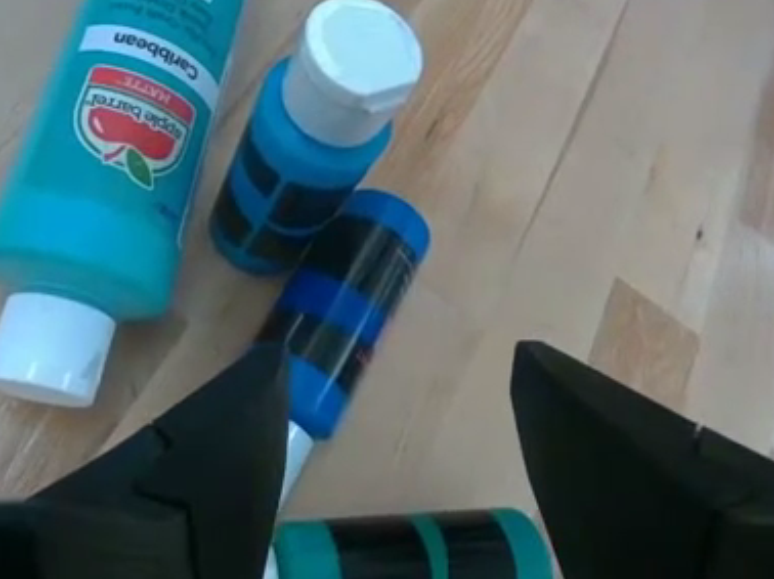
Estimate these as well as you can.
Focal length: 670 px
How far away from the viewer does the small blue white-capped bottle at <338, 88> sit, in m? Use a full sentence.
The small blue white-capped bottle at <338, 88> has a depth from the camera of 0.137 m.
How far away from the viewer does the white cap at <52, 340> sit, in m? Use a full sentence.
The white cap at <52, 340> has a depth from the camera of 0.157 m.
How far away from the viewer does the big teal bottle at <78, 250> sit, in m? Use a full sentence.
The big teal bottle at <78, 250> has a depth from the camera of 0.156 m.
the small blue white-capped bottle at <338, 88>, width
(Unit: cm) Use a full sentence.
To grasp the small blue white-capped bottle at <338, 88>, the gripper must open about 3.2 cm.
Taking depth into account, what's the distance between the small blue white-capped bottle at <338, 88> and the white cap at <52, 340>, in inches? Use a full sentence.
In the real scene, the small blue white-capped bottle at <338, 88> and the white cap at <52, 340> are separated by 3.5 in, point to point.
